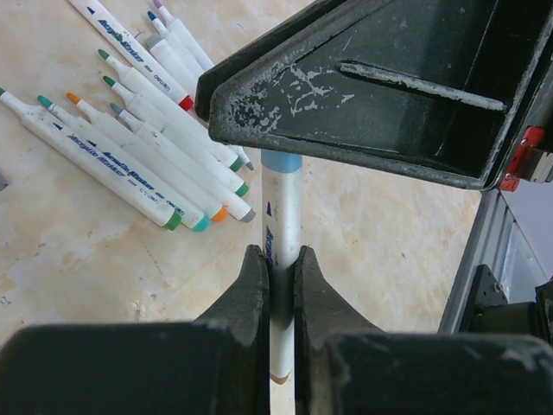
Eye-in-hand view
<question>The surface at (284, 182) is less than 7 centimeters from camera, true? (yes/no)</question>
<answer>no</answer>
